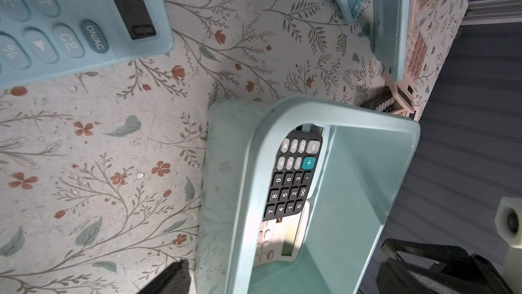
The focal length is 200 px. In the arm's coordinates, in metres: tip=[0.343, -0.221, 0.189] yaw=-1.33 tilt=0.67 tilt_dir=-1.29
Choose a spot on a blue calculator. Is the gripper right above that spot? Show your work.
Blue calculator: pixel (70, 25)
Spot straight below the gripper: (251, 235)
Error right in the image ≈ -0.051 m
Error up in the image ≈ 0.102 m
Image right, in the arm's axes = (cos(yaw), sin(yaw)) = (cos(-1.33), sin(-1.33)) = (0.238, -0.971)
Image up, in the arm's axes = (-sin(yaw), cos(yaw)) = (0.971, 0.238)
Move = error right × image right + error up × image up = -0.051 × (0.238, -0.971) + 0.102 × (0.971, 0.238) = (0.087, 0.074) m
Goal = tip + move = (0.343, -0.221) + (0.087, 0.074) = (0.430, -0.147) m
Distance to move = √(0.087² + 0.074²) = 0.114 m
Lined up (within 0.02 m)? 0.114 ≥ 0.02, so no
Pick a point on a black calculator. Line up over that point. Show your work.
Black calculator: pixel (298, 153)
Spot straight below the gripper: (251, 235)
Error right in the image ≈ 0.121 m
Error up in the image ≈ -0.018 m, after correcting for the viewing angle (in raw pixels, the point is above the landing spot)
Image right, in the arm's axes = (cos(yaw), sin(yaw)) = (cos(-1.33), sin(-1.33)) = (0.238, -0.971)
Image up, in the arm's axes = (-sin(yaw), cos(yaw)) = (0.971, 0.238)
Move = error right × image right + error up × image up = 0.121 × (0.238, -0.971) + (-0.018) × (0.971, 0.238) = (0.011, -0.122) m
Goal = tip + move = (0.343, -0.221) + (0.011, -0.122) = (0.354, -0.343) m
Distance to move = √(0.011² + (-0.122)²) = 0.122 m
Lined up before moving (within 0.02 m)? 0.122 ≥ 0.02, so no
